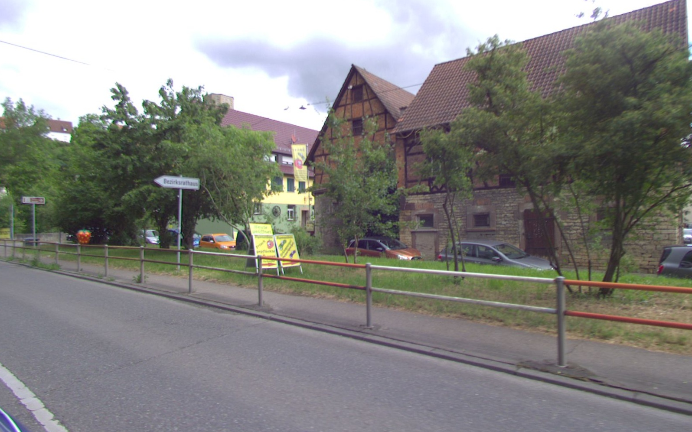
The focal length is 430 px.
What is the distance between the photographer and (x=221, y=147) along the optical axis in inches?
534

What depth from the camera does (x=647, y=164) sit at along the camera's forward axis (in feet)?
17.6

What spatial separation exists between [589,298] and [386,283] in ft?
12.1

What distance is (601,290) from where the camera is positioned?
7262 millimetres

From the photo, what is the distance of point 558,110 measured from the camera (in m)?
7.12

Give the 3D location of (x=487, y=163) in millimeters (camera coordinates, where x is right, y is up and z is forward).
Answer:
(2799, 1003, 8467)

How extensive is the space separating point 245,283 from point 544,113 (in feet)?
23.3

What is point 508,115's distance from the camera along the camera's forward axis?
7.11 meters

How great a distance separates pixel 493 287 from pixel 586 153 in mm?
3484

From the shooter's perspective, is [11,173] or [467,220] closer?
[467,220]

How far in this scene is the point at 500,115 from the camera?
6.83 meters

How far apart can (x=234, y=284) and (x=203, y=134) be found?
7.23 m

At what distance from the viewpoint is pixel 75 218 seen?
27003 millimetres

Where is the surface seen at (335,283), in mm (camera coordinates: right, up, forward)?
(-211, -1421, 9372)

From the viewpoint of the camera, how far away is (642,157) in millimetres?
5455

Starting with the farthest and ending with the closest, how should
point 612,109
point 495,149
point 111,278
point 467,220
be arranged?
point 467,220
point 111,278
point 495,149
point 612,109

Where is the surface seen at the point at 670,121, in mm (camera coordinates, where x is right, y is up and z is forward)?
(4129, 1175, 5365)

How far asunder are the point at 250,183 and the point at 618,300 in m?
10.4

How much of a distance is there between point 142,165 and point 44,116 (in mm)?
59393

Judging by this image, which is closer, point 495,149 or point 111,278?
point 495,149

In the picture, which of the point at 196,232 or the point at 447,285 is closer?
the point at 447,285

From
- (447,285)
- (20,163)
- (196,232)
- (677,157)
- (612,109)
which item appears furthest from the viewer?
(20,163)

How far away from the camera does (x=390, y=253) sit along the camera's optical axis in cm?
1743
